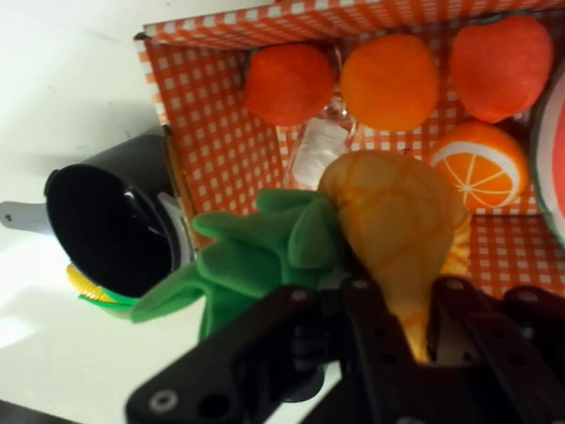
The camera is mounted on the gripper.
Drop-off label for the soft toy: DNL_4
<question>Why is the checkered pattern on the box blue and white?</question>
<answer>The checkered pattern is actually red and white, not blue and white.</answer>
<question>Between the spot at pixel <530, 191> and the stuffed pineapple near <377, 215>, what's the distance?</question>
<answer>18.6 centimetres.</answer>
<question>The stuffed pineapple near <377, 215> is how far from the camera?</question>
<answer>14.5 centimetres.</answer>
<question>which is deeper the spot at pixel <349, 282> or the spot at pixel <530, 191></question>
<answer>The spot at pixel <530, 191>.</answer>
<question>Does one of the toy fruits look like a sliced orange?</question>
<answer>Yes, it does.</answer>
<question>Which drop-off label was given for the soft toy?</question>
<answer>DNL_4</answer>
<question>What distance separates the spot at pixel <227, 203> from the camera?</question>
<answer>28.5 centimetres.</answer>
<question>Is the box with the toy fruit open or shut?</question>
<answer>The box is open, with the fruit inside visible.</answer>
